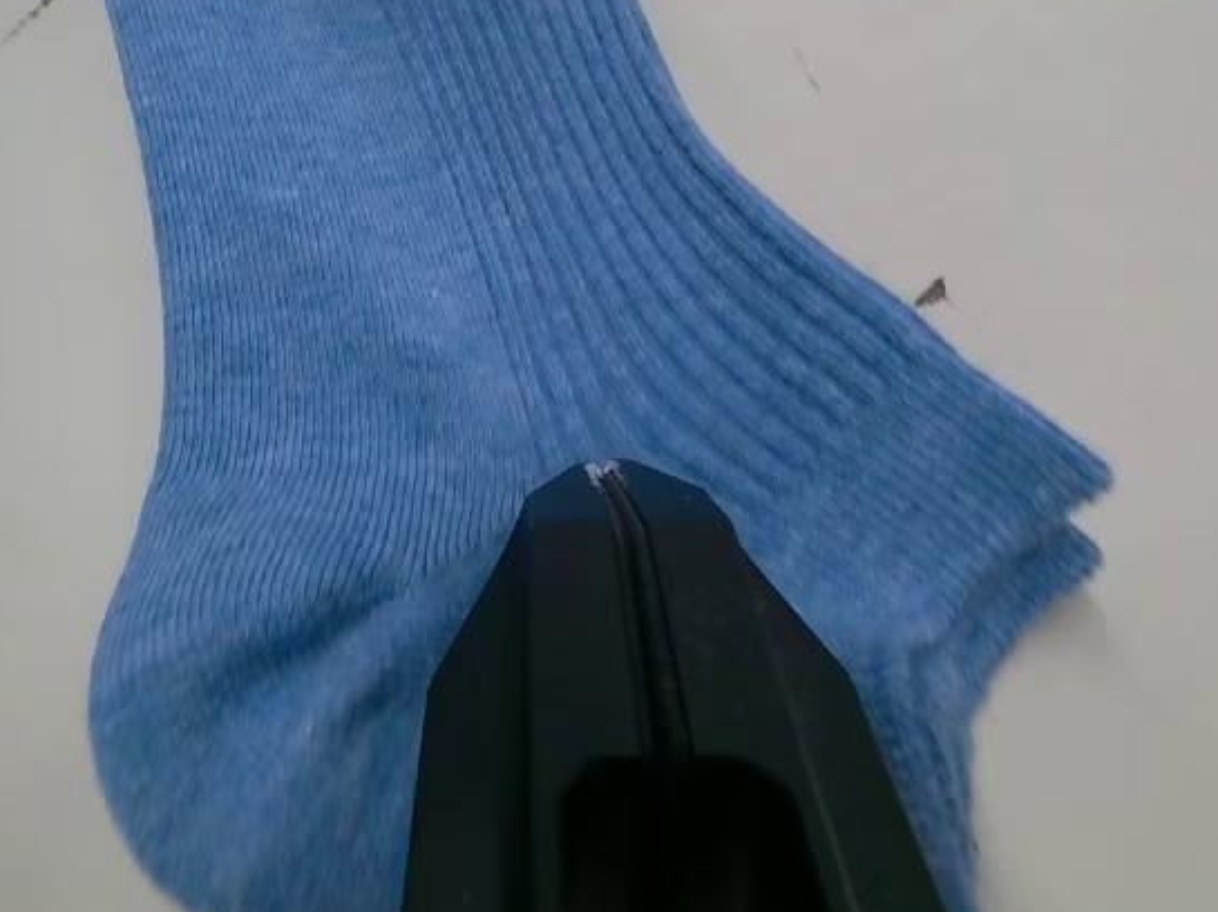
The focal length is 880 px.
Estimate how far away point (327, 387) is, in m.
0.104
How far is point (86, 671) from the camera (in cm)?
8.3
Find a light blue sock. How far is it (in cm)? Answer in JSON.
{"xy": [468, 269], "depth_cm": 11.6}
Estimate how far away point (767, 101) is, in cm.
13.1
